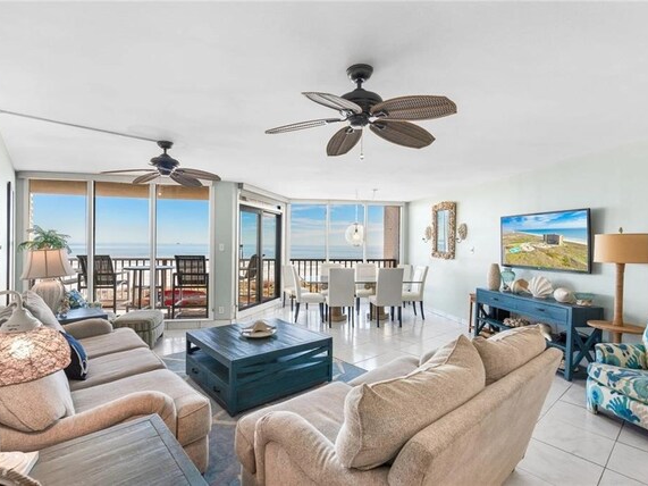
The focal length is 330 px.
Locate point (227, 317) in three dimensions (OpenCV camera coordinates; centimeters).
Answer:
(-159, 122, 542)

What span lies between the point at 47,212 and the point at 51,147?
185cm

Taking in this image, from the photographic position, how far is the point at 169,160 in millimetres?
3210

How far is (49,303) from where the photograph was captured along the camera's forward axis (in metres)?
3.50

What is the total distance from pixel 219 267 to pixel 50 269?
243 centimetres

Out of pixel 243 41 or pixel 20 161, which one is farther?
pixel 20 161

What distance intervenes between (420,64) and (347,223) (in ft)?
19.4

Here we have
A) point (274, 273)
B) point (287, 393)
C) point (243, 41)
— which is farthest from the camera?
point (274, 273)

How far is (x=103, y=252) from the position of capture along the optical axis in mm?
5006

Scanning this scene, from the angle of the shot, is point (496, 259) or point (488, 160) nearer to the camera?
point (488, 160)

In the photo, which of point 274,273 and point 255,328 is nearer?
point 255,328

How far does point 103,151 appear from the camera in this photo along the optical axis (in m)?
3.65

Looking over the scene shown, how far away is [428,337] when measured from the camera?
4931 mm

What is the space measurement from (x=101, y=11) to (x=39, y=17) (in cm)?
31

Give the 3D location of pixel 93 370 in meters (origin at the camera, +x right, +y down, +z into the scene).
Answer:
(-1.65, 0.91, 2.32)

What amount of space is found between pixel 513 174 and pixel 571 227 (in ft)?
3.65

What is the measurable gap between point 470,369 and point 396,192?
5.18 meters

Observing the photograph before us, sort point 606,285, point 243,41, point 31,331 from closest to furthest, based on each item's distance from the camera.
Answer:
point 31,331
point 243,41
point 606,285

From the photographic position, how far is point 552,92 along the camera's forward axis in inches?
88.7

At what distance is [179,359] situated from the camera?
3.77 m

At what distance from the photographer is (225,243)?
5.41 meters

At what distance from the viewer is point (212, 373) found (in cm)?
283

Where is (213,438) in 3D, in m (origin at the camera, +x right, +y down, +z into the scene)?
(-0.77, 1.36, 2.29)
